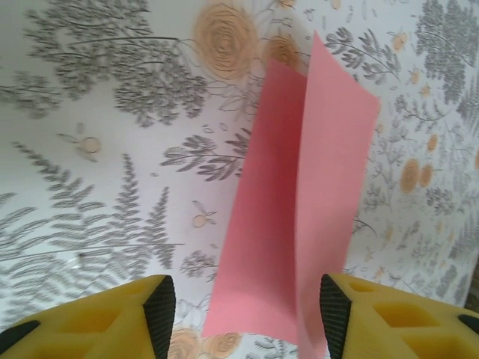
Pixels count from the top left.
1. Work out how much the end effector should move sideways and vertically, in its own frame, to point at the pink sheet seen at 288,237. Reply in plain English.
Go 32 mm right and 61 mm down.
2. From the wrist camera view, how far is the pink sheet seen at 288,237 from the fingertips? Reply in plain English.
The gap is 128 mm.
